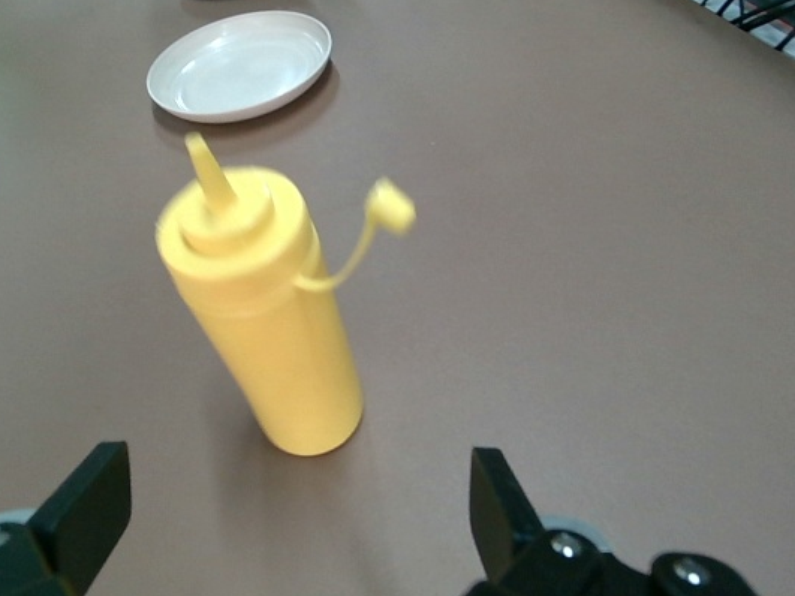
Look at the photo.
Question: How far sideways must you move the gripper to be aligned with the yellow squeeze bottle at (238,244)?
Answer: left: 2.8 cm

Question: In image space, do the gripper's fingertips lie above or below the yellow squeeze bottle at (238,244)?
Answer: below

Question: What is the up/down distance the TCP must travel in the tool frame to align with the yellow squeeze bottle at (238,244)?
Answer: up: 5.4 cm

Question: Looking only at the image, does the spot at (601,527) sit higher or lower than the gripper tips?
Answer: lower

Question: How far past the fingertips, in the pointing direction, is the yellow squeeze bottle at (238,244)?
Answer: 6.2 cm

